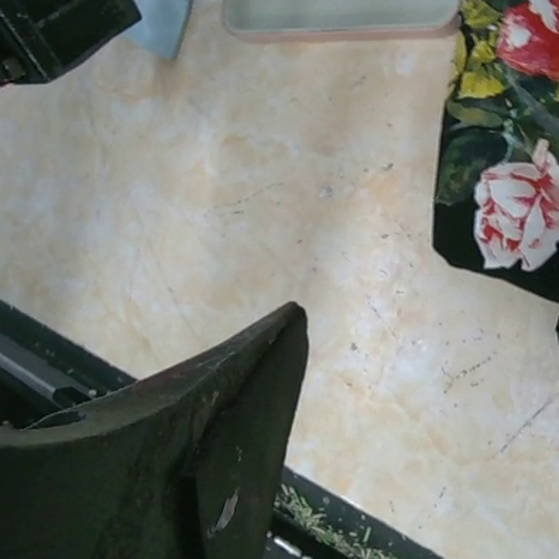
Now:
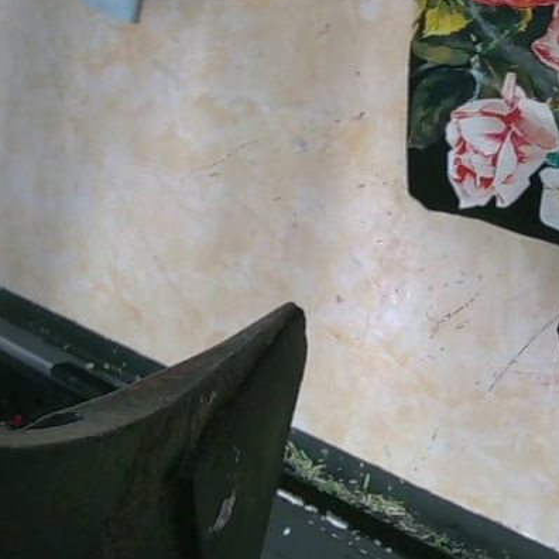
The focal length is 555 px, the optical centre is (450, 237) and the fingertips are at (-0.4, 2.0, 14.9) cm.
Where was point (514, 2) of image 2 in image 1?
[551, 72]
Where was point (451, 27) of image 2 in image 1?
[487, 91]
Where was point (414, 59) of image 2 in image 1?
[447, 118]
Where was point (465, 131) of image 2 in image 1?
[494, 193]
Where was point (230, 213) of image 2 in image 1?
[250, 252]
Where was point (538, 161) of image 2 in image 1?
out of view
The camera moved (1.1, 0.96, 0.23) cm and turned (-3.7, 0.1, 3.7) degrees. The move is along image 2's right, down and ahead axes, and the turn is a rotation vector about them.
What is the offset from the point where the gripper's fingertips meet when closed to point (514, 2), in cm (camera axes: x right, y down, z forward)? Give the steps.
Same point in image 1: (551, 72)
Lens distortion: small
Corrected for the turn = (551, 72) rotated by (3.7, -0.1, -3.7) degrees = (540, 26)
Disparity in x = 540 - 514 = 26 px
Pixels from centre = 540 - 450 = 90 px
Depth = (focal length × move right - pixels from centre × move ahead) / disparity = (555 × 1.1 - 90 × 0.23) / 26 = (610.5 - 20.7) / 26 = 589.8 / 26 = 22.7 cm
Right of the camera = (x - centre x) × depth / focal length = (514 - 450) × 22.7 / 555 = 2.6 cm
Down from the camera = (y - centre y) × depth / focal length = (2 - 237) × 22.7 / 555 = -9.6 cm
From the fingertips = (right, down, depth) - fingertips = (2.6, -9.6, 22.7) - (-0.4, 2.0, 14.9) = (3.0, -11.6, 7.8) cm
Between the fingers? no
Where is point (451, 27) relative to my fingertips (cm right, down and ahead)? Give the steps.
Same point in image 1: (487, 91)
Lens distortion: small
Corrected for the turn = (487, 91) rotated by (3.7, -0.1, -3.7) degrees = (476, 50)
Disparity in x = 476 - 451 = 25 px
Pixels from centre = 476 - 450 = 26 px
Depth = (focal length × move right - pixels from centre × move ahead) / disparity = (555 × 1.1 - 26 × 0.23) / 25 = (610.5 - 5.98) / 25 = 604.52 / 25 = 24.2 cm
Right of the camera = (x - centre x) × depth / focal length = (451 - 450) × 24.2 / 555 = 0.0 cm
Down from the camera = (y - centre y) × depth / focal length = (27 - 237) × 24.2 / 555 = -9.2 cm
From the fingertips = (right, down, depth) - fingertips = (0.0, -9.2, 24.2) - (-0.4, 2.0, 14.9) = (0.4, -11.2, 9.3) cm
Between the fingers? no
